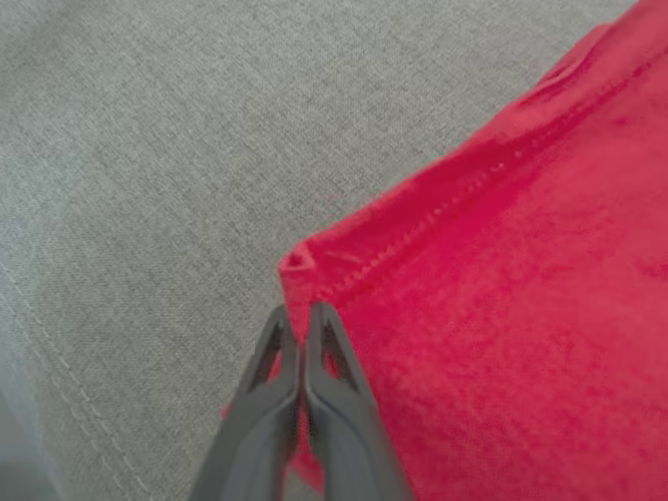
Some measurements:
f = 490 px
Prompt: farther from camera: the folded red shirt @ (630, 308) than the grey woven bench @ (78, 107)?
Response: No

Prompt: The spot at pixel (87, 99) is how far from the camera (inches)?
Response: Roughly 7.4 in.

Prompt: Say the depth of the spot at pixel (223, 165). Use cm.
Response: Around 16.8 cm.

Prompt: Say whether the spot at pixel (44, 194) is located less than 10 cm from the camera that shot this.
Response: No

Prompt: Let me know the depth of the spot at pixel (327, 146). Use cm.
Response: Its depth is about 16.9 cm.

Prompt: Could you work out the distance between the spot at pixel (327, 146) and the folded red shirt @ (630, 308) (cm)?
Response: They're about 10.2 cm apart.

